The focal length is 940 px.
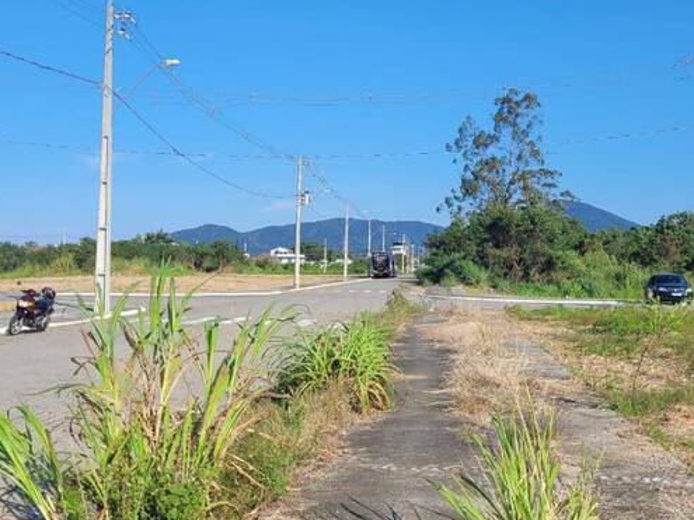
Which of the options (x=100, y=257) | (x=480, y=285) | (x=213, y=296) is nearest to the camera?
(x=100, y=257)

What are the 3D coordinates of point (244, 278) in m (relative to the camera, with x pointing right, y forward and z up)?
(-8.70, 79.41, -1.55)

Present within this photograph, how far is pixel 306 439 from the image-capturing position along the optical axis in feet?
24.0

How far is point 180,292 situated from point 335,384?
34991 mm

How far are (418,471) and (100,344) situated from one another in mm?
2758

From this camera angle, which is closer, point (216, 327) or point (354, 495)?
point (216, 327)

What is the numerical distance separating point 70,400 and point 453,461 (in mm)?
5963

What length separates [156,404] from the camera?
4.89m

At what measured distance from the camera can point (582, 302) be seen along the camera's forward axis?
42.0m

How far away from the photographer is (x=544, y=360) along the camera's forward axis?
15.4 m

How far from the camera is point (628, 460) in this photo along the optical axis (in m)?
7.19

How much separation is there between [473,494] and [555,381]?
6587mm

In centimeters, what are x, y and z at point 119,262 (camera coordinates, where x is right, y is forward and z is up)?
(-1808, 7401, -23)

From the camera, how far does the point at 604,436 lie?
325 inches

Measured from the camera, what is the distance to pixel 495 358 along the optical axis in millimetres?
11756

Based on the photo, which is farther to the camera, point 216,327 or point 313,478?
point 313,478

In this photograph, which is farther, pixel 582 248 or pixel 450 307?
pixel 582 248

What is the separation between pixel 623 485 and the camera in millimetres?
6354

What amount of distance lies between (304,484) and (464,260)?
55628 mm

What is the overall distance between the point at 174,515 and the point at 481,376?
671 centimetres

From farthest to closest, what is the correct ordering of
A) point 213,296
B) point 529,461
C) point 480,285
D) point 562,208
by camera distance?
point 562,208, point 480,285, point 213,296, point 529,461

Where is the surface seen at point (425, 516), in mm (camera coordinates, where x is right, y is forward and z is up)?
(460, 5545, -1506)

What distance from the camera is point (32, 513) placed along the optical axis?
563cm
